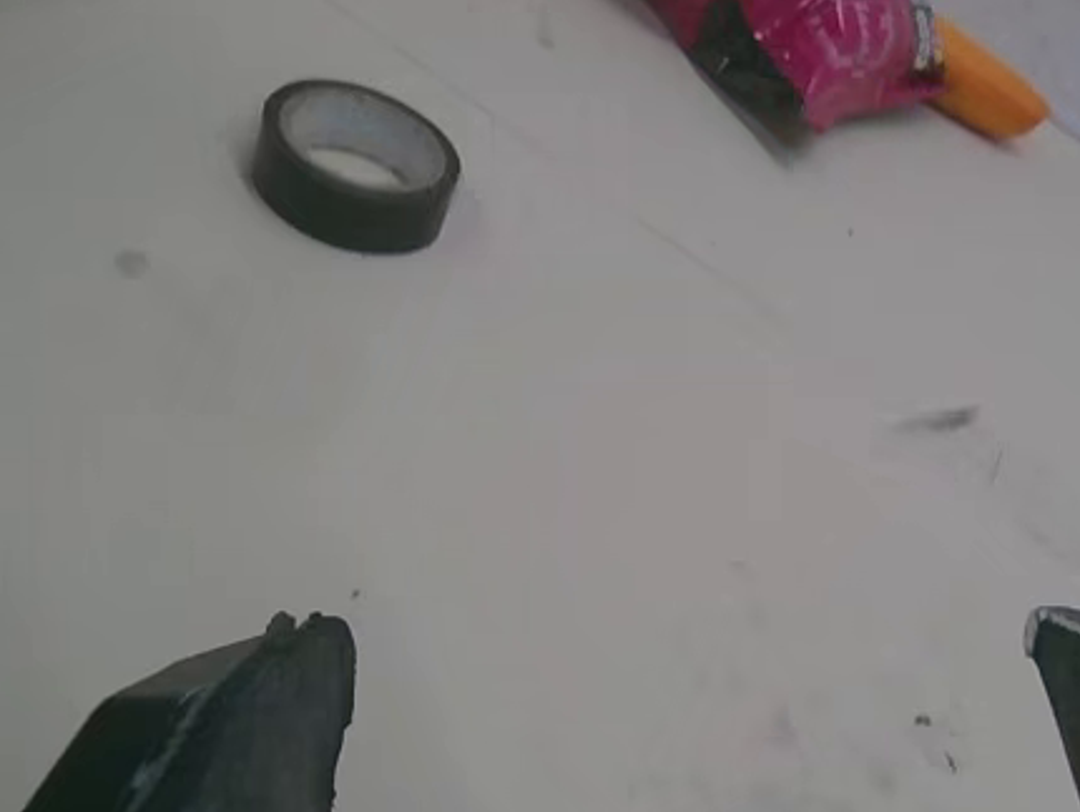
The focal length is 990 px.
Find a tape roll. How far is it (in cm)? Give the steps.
Location: (357, 169)
Endpoints: (259, 136), (450, 200)
Span in the image = √((450 − 259)² + (200 − 136)²) = 201 px
Physical span ≈ 4.9 cm
Depth = focal length × physical span / span in the image = 990 × 4.9 / 201 = 24.1 cm
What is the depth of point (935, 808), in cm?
21.1
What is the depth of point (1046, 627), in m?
0.10
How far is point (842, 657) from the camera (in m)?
0.23
